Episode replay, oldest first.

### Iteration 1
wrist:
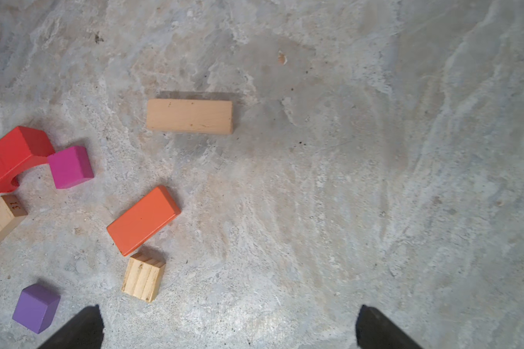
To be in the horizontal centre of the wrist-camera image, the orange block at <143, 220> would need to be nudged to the right.
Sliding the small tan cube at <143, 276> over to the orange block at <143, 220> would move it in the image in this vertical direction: up.
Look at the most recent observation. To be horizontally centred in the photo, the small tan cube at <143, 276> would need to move right.

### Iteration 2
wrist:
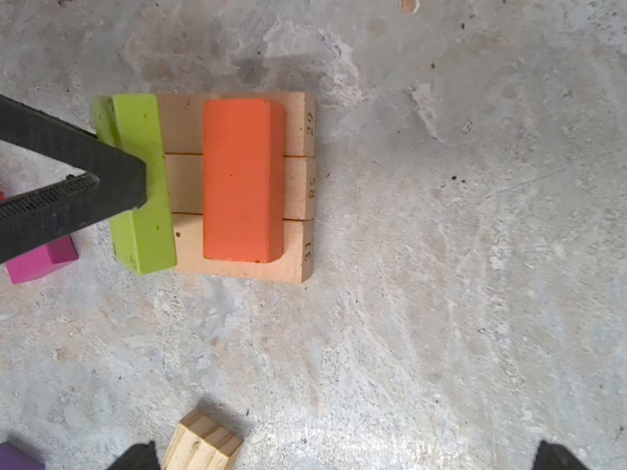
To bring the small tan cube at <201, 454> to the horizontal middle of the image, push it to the right.
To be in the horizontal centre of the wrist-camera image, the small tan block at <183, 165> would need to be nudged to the right.
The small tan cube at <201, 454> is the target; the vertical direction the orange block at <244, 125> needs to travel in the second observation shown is down.
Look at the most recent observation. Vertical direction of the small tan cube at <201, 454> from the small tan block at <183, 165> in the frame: down
